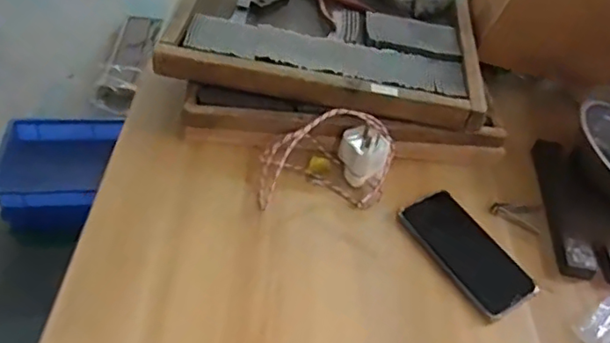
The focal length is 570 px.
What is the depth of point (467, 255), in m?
0.625
